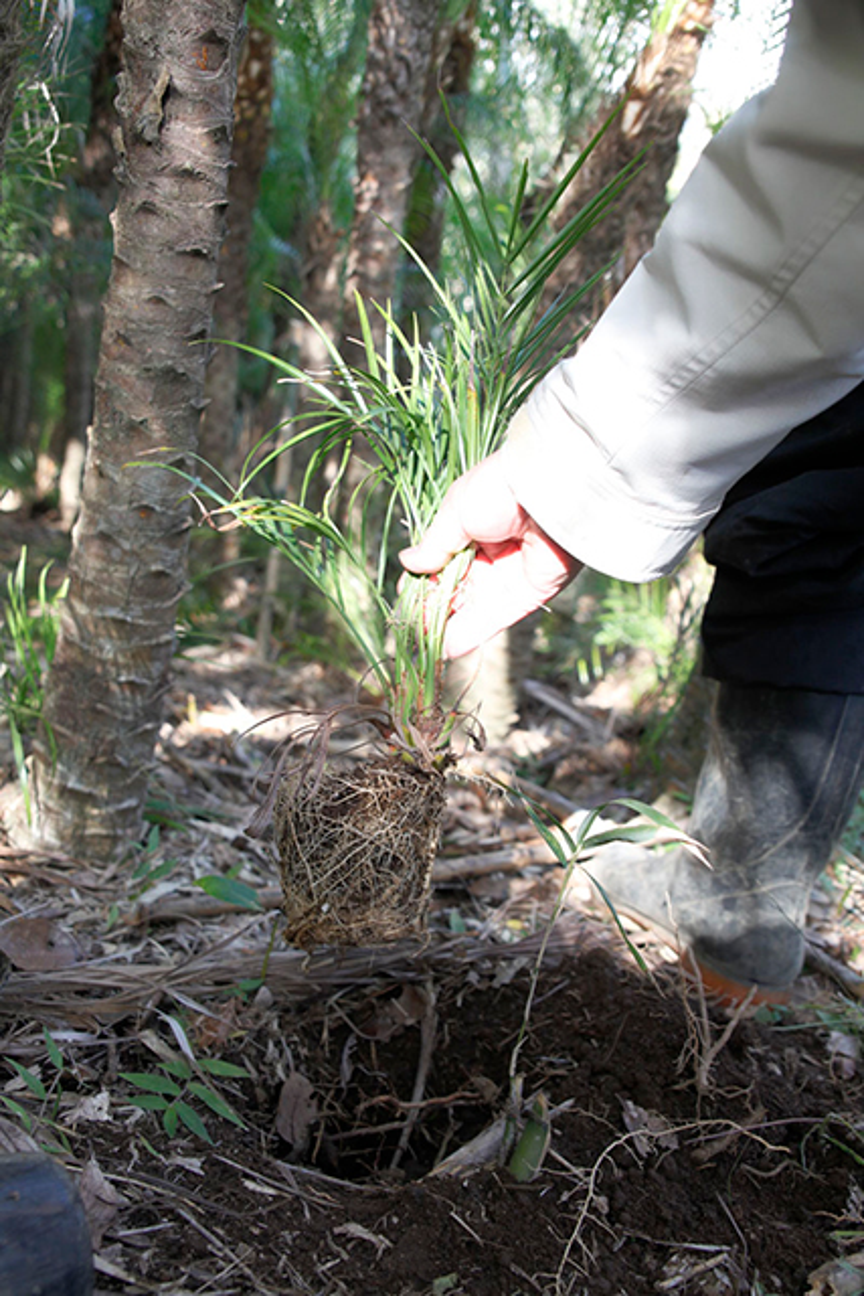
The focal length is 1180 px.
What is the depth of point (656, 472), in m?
0.63
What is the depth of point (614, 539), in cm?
64.1
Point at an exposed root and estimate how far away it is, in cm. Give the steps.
Location: (359, 851)
Endpoints: (326, 942), (395, 754)
Size in the image = sqrt((395 - 326)^2 + (942 - 754)^2) = 200 px
Actual size: about 11.4 cm
Depth = focal length * actual size / size in the image = 1180 * 11.4 / 200 = 67.3 cm
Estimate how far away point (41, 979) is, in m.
0.72
